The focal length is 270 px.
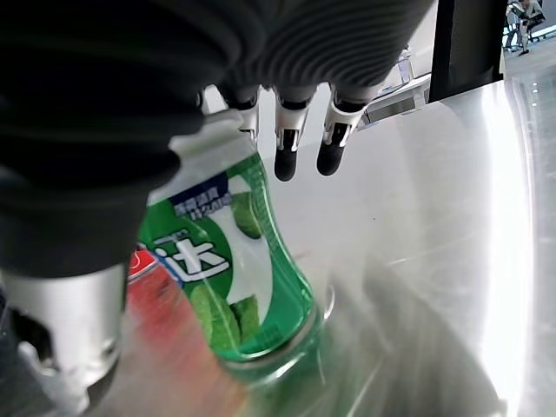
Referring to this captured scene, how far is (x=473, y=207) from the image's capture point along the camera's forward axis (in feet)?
0.698

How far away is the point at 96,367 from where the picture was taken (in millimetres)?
70

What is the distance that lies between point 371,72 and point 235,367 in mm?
153

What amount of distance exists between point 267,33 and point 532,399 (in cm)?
17.1

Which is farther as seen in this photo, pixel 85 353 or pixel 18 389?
pixel 18 389

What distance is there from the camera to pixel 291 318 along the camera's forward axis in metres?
0.129

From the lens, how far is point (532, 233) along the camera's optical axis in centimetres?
17.9

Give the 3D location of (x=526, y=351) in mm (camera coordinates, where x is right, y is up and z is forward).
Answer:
(125, -62, 130)

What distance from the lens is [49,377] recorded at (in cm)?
6.7

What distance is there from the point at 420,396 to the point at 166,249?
0.440ft

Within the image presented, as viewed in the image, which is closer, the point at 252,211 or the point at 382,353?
the point at 252,211

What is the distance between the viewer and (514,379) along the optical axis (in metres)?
0.122

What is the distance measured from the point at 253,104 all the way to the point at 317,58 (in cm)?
6.6

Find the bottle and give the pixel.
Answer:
(235, 270)

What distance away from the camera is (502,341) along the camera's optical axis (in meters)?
0.137

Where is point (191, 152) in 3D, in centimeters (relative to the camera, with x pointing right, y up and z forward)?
(-2.6, 2.4, 9.7)

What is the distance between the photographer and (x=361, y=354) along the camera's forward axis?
152 mm

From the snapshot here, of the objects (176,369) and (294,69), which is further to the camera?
(176,369)
